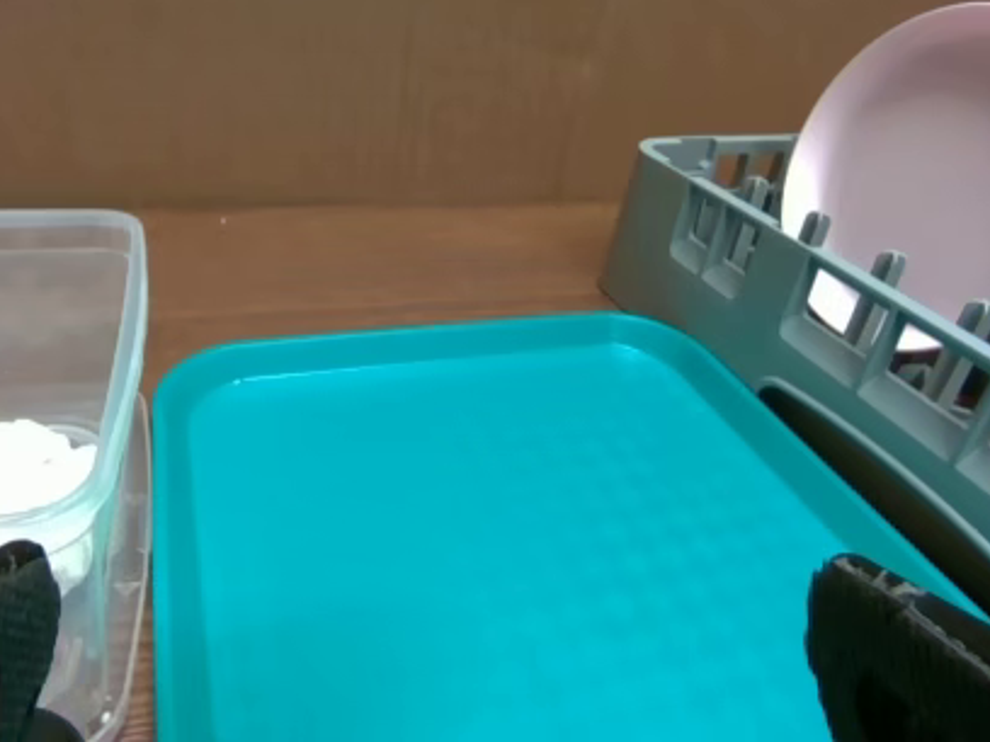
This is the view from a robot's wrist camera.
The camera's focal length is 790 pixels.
For the fingertips to be even with the teal serving tray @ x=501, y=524, the arm must advance 0.189 m.
The side of the gripper that the teal serving tray is on is the right.
